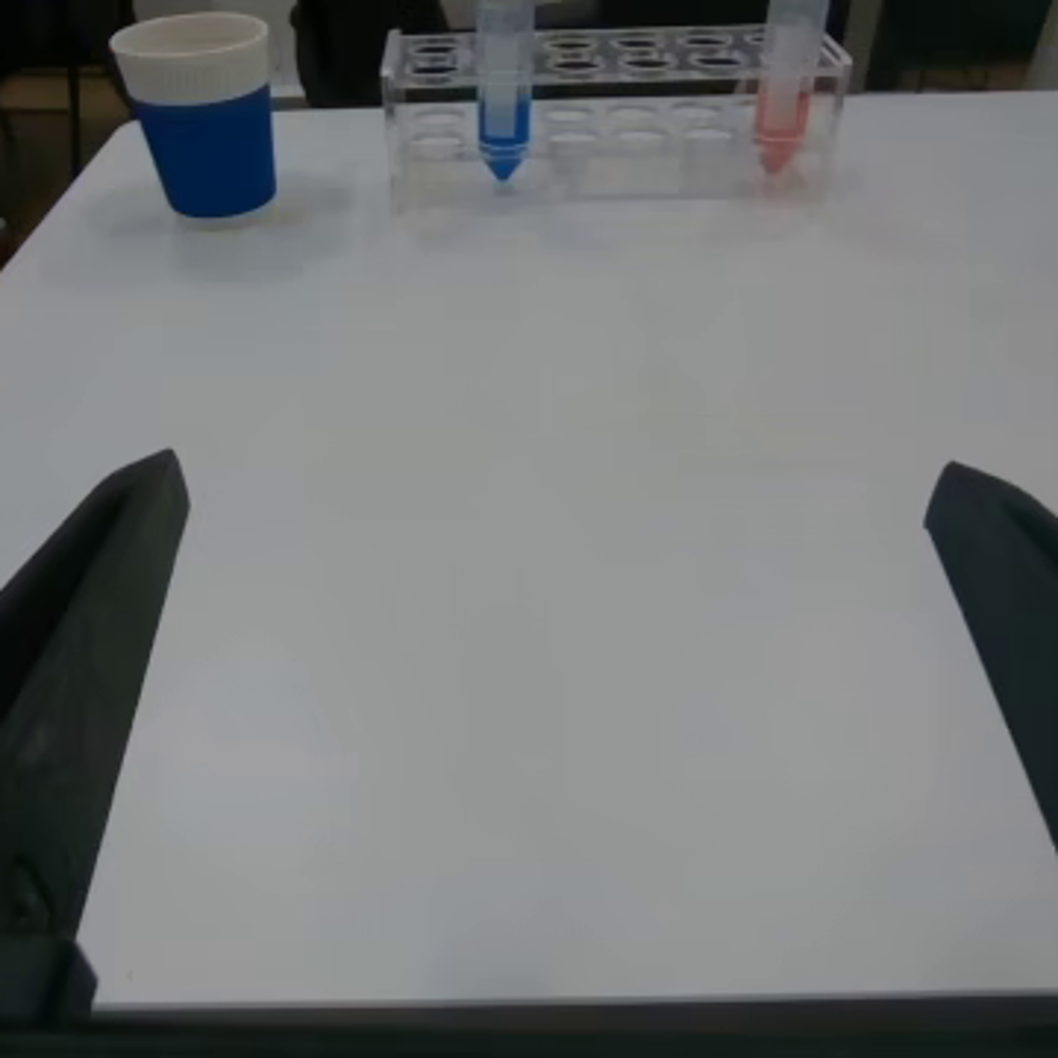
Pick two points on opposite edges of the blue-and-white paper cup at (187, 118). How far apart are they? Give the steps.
Real size ≈ 6.2 cm
Edges: (141, 123), (267, 111)
Apparent size = √((267 - 141)² + (123 - 111)²) = 127 px
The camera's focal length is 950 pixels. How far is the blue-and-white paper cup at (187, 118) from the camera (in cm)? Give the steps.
Depth = focal length · real size / apparent size = 950 · 6.2 / 127 = 46.4 cm
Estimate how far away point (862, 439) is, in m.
0.360
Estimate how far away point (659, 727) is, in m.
0.266
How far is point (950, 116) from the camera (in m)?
0.596
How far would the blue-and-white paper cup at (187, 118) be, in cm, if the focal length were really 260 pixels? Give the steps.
Depth = focal length · real size / apparent size = 260 · 6.2 / 127 = 12.7 cm
